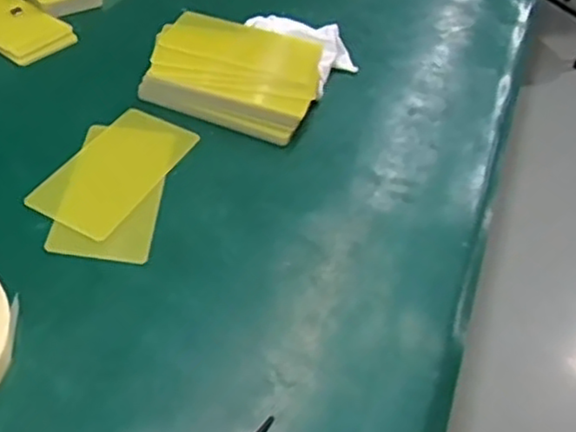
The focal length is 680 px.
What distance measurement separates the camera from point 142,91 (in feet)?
1.844

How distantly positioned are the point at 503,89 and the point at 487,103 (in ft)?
0.127

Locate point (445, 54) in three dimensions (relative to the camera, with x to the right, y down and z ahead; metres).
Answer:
(0.152, -0.161, 0.685)

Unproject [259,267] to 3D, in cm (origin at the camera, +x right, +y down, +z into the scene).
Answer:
(-2.1, 3.3, 46.2)

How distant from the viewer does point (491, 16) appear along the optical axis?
0.750 metres

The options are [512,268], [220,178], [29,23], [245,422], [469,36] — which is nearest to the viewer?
[245,422]

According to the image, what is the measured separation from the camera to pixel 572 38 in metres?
1.959

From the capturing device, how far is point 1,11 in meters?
0.612

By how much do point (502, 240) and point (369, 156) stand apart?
3.704 ft

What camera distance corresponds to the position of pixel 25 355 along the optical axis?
0.387m

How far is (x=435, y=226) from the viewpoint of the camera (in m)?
0.506

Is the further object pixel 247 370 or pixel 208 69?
pixel 208 69

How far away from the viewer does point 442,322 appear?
452mm

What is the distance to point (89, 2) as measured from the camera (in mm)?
651

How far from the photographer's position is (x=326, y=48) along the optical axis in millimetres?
618

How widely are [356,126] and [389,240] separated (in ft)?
0.419

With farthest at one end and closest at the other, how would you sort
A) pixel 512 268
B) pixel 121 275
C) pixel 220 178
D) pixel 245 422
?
pixel 512 268 > pixel 220 178 > pixel 121 275 > pixel 245 422

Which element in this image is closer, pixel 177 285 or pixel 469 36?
pixel 177 285

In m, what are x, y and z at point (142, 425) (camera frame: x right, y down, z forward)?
(-0.079, 0.110, 0.371)

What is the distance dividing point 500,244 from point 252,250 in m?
1.232

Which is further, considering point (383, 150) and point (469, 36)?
point (469, 36)

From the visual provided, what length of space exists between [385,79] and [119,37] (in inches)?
10.04

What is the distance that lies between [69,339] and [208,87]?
9.63 inches
